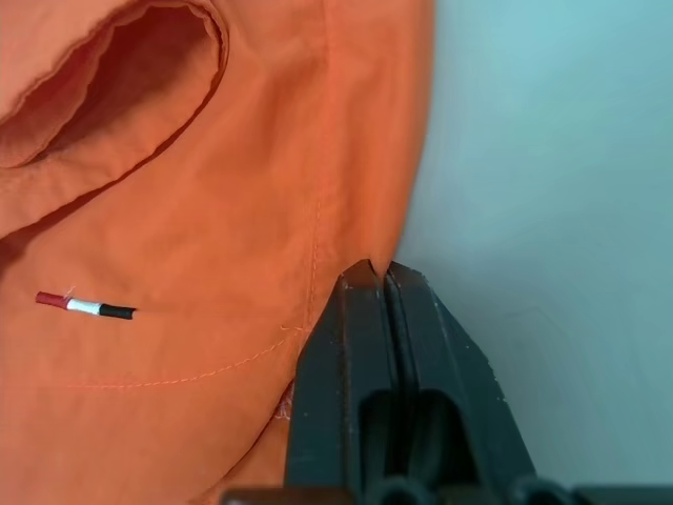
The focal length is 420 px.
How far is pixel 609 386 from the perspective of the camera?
0.082m

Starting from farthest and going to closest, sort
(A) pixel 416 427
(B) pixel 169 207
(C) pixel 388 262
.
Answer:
(B) pixel 169 207, (C) pixel 388 262, (A) pixel 416 427

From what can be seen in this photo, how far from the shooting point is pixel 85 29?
4.20 inches

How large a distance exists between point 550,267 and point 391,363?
0.160 ft

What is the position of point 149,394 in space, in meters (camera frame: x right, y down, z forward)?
(-0.051, 0.039, 0.114)

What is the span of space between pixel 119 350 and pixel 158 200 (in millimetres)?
46

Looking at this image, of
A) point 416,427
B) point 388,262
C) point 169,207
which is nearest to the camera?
point 416,427

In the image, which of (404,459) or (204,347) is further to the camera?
(204,347)

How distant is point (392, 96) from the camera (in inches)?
3.89

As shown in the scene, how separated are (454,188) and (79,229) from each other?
11.7 cm

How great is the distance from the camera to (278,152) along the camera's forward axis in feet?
0.363

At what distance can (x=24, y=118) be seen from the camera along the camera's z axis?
0.125m

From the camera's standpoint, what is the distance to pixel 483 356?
0.215 ft

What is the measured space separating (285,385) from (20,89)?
0.359 feet

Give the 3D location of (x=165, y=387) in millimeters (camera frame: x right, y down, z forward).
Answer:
(-46, 37, 112)

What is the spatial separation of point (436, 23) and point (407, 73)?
0.059ft

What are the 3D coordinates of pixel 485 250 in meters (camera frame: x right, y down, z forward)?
(0.034, -0.001, 0.095)

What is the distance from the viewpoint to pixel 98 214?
132 mm

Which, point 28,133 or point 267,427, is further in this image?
point 28,133

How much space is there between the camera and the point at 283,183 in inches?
4.31

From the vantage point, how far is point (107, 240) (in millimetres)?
129

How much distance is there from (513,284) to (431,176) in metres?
0.032

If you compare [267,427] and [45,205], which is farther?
[45,205]
